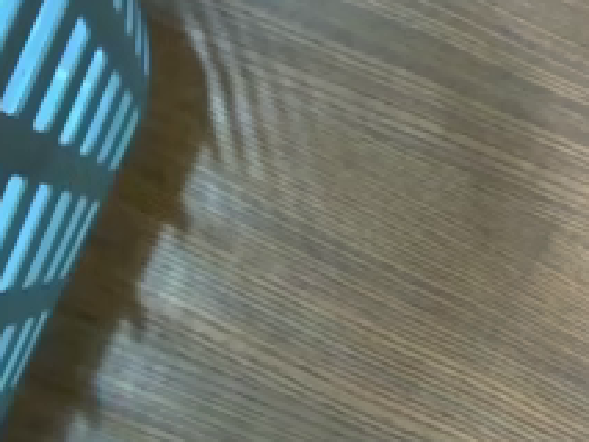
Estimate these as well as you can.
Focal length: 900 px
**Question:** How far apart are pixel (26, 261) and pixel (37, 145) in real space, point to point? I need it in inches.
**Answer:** 1.7

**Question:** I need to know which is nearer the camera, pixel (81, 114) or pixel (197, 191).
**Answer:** pixel (81, 114)

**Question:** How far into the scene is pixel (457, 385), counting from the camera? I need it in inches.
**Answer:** 13.0

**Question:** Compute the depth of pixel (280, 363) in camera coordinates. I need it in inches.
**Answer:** 13.2

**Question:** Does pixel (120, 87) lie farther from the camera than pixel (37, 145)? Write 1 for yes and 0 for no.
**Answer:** 1

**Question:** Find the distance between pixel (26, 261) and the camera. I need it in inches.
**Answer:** 9.3

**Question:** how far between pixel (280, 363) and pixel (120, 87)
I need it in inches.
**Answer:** 4.7

